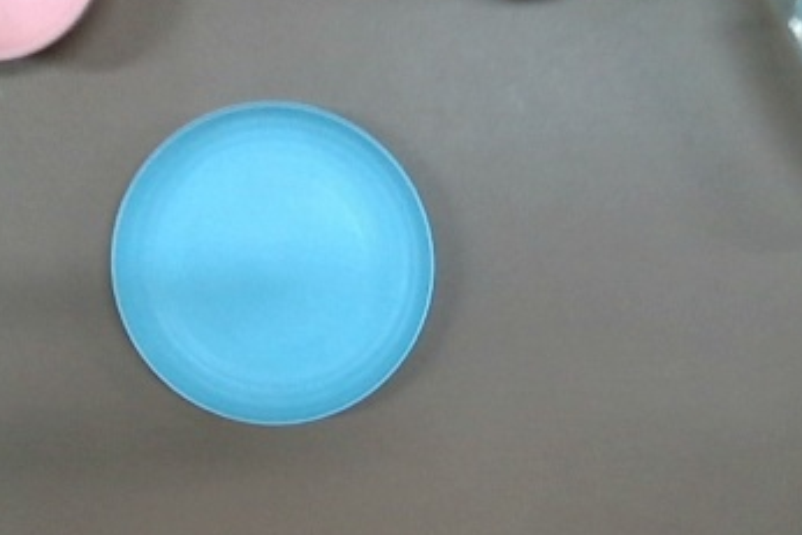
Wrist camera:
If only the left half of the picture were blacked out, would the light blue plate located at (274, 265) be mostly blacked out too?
yes

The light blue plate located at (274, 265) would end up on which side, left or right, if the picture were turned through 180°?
right

